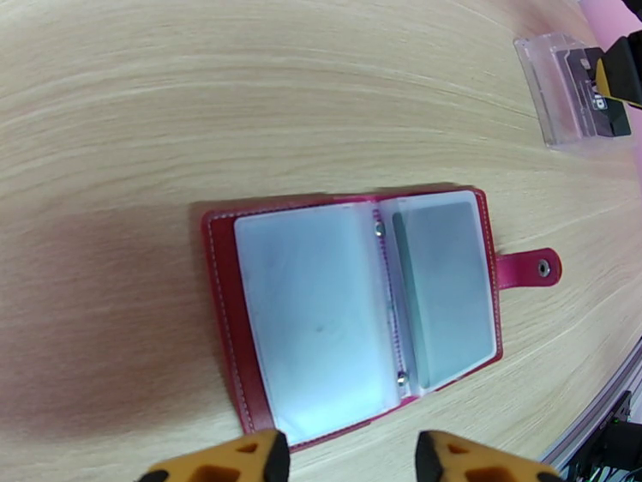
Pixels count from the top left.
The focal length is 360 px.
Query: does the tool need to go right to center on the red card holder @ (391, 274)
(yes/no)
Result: Yes
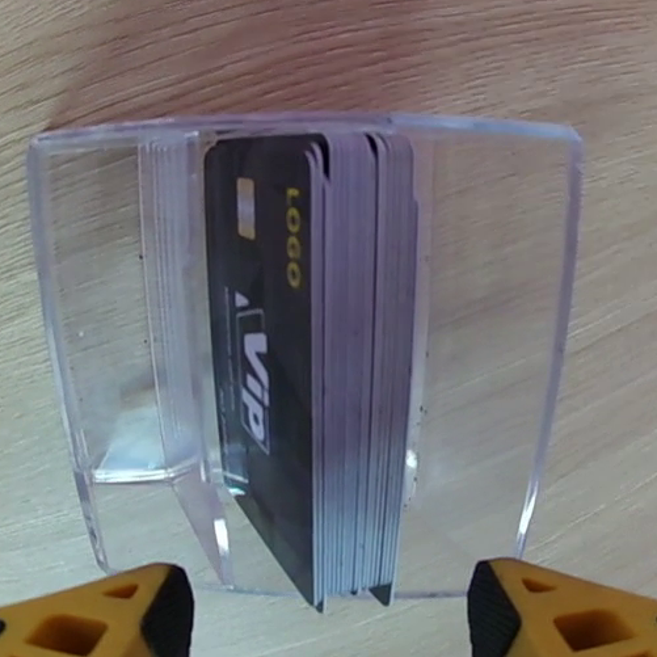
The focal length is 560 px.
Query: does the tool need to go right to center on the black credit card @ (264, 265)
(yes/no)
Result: No
